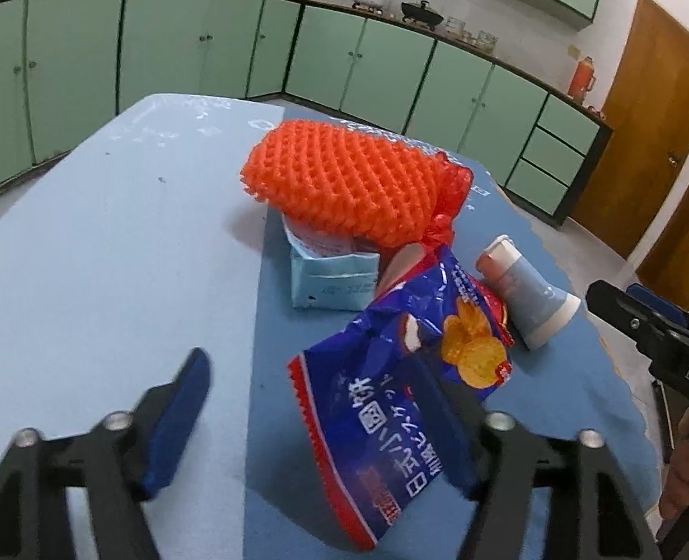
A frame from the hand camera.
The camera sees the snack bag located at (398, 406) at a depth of 0.130 meters.
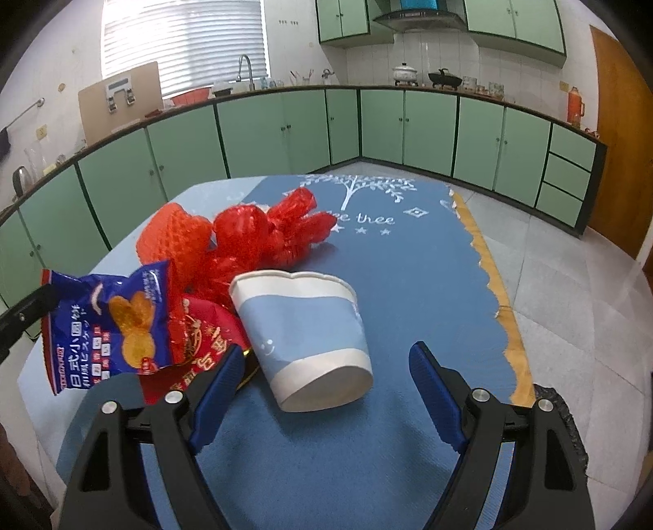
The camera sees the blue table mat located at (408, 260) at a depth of 0.229 meters.
